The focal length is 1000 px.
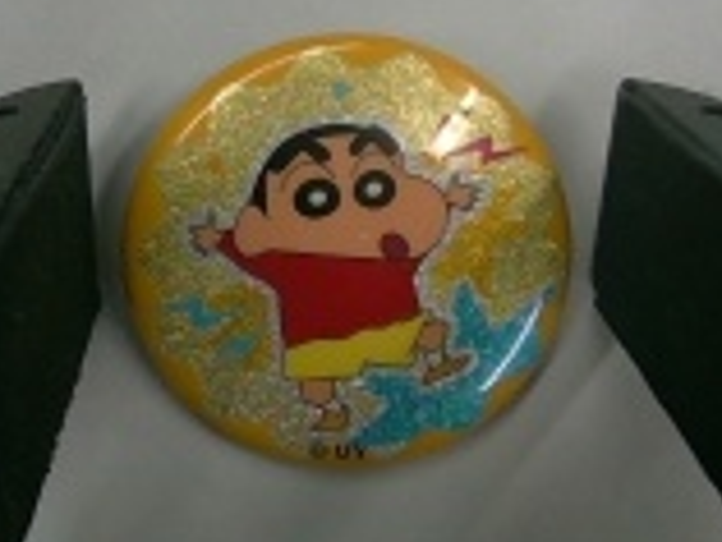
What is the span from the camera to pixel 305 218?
0.317ft

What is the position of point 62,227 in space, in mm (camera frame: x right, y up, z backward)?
(-25, 4, -83)

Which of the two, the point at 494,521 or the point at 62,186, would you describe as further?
the point at 494,521

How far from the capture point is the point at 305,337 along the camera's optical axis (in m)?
0.099

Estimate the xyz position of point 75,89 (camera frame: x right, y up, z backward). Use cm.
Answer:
(-2.9, 1.8, -9.8)

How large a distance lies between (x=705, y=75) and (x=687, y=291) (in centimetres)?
3.7

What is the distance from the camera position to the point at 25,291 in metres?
0.072

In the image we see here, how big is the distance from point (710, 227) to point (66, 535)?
7.1 centimetres

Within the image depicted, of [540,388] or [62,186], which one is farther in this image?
[540,388]

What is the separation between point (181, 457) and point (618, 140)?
0.055m

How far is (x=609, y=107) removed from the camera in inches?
4.32

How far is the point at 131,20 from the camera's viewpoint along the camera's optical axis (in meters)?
0.104

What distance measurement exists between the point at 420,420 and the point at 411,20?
4.2cm

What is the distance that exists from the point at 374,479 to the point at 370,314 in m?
0.020

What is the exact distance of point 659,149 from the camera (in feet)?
0.283

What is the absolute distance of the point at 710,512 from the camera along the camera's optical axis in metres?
0.113

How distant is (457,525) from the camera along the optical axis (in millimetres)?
110

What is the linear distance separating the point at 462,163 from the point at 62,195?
0.125ft

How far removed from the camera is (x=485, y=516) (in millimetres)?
110

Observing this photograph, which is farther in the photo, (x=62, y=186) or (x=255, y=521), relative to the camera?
(x=255, y=521)

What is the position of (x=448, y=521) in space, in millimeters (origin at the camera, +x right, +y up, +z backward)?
(9, -27, -110)
